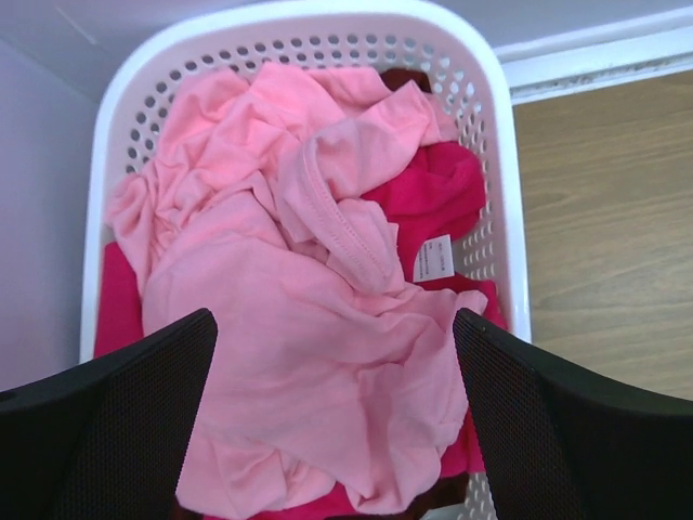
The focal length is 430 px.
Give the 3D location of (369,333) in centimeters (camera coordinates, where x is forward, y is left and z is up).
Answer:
(21.7, -1.0, -3.4)

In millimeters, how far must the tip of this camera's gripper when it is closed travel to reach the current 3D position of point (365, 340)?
73

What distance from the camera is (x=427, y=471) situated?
20.6 centimetres

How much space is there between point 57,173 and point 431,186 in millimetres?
232

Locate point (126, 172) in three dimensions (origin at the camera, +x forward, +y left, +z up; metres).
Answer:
(0.261, 0.139, 0.058)

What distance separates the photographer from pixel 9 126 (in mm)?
237

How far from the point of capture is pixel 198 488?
0.222 metres

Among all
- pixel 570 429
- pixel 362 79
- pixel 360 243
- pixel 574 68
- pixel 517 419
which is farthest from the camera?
pixel 574 68

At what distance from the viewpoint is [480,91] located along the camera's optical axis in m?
0.229

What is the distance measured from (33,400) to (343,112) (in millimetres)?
247

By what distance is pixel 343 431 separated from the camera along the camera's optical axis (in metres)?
0.214

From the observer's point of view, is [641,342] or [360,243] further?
[641,342]

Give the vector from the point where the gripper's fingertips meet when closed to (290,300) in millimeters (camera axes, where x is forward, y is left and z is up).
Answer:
(69, 24, -2)

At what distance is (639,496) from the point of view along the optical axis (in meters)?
0.058

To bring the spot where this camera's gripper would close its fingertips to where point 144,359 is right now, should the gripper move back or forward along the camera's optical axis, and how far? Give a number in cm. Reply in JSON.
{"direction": "back", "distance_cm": 5.1}

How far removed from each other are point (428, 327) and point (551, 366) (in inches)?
4.73

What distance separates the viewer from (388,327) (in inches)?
8.56

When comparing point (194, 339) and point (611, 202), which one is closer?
point (194, 339)

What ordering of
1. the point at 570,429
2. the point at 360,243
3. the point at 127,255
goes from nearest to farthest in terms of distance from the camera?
the point at 570,429 → the point at 360,243 → the point at 127,255

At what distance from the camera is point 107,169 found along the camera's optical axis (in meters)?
0.248

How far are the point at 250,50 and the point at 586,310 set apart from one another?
0.908 feet

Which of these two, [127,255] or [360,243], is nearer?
[360,243]

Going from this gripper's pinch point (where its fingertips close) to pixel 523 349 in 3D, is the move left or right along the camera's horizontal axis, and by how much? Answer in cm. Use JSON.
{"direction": "right", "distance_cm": 4.8}

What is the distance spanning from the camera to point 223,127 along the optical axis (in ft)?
0.849

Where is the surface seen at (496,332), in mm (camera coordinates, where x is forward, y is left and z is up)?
(116, -40, -18)

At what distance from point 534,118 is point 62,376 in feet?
1.034

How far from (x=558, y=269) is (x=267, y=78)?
23.1 cm
